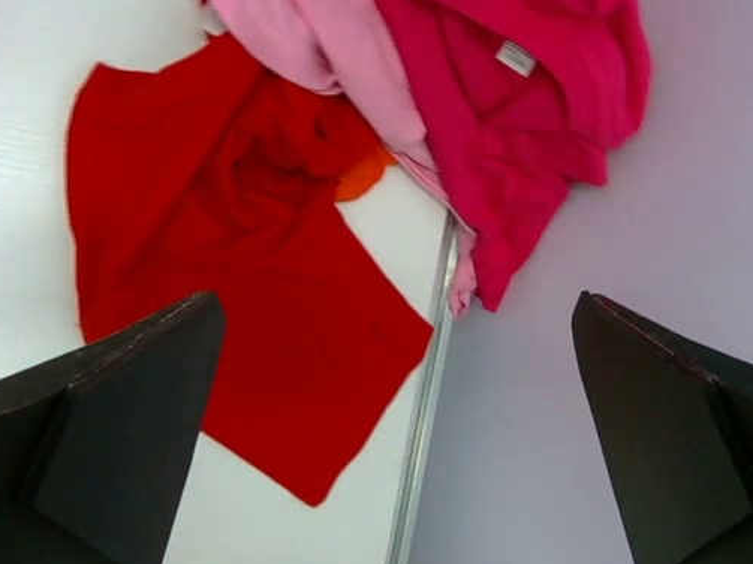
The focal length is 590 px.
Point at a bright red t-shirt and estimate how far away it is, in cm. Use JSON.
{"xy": [219, 256], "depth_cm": 37.5}
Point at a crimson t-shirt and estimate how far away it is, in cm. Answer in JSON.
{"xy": [518, 47], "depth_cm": 40.6}
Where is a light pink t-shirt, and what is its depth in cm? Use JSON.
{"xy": [301, 2], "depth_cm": 34.8}
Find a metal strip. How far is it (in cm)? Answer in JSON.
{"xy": [425, 376], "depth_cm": 50.2}
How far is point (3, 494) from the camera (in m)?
0.070
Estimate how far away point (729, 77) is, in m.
0.386
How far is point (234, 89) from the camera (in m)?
0.348
